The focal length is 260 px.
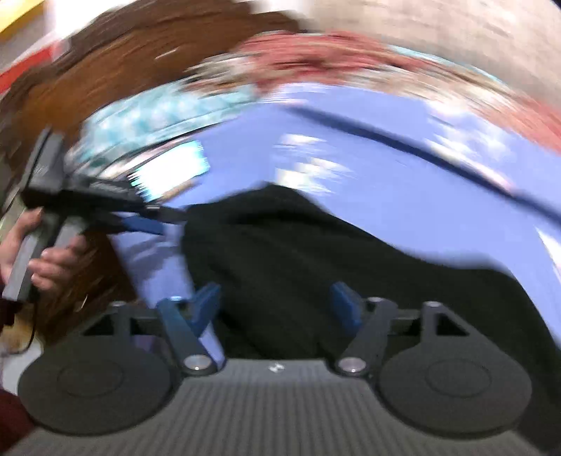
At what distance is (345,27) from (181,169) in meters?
1.547

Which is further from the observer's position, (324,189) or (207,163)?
(207,163)

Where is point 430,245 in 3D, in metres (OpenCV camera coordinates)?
(0.190, 0.027, 0.273)

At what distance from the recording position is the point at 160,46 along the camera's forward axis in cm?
74.5

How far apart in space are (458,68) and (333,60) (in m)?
0.548

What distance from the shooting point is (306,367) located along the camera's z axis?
0.054 meters

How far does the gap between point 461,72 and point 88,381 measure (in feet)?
3.967

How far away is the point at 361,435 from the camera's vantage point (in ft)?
0.107

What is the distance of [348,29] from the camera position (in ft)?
4.182

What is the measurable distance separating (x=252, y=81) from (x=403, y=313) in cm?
90.2

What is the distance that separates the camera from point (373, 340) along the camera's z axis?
0.065 metres

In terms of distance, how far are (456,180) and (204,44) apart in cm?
100.9

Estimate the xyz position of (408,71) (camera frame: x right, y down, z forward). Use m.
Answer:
(0.431, -0.483, 0.647)

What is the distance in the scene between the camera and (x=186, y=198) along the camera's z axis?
40.7 cm

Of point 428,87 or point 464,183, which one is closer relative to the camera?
point 464,183

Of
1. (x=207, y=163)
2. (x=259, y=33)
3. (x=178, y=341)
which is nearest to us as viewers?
(x=178, y=341)

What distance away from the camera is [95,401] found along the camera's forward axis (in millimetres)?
34

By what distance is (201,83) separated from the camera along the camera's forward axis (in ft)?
2.454

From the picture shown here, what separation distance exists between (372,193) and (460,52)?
1.170 m

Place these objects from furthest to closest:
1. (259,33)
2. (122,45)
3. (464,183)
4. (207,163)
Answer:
(259,33), (122,45), (207,163), (464,183)

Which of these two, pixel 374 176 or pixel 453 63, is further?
pixel 453 63

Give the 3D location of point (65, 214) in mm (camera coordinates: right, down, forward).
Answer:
(-226, -9, 214)

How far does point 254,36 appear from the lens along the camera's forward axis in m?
0.957
